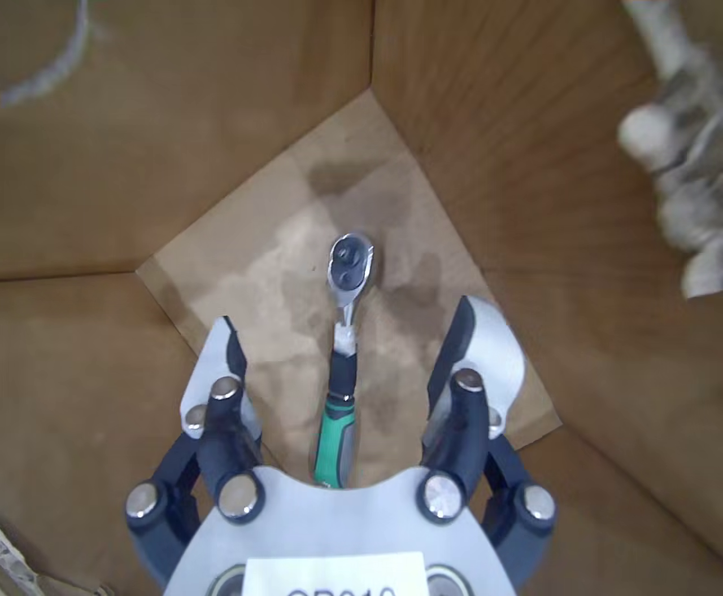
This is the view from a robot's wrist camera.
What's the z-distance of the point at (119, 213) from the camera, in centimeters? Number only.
13.5
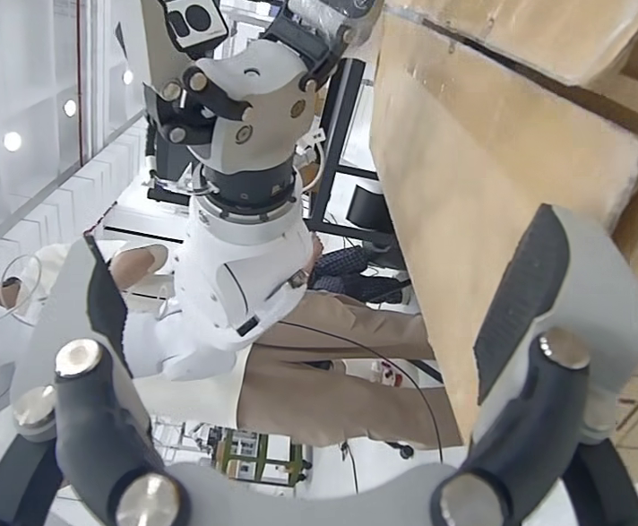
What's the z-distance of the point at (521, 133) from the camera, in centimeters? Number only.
13.7
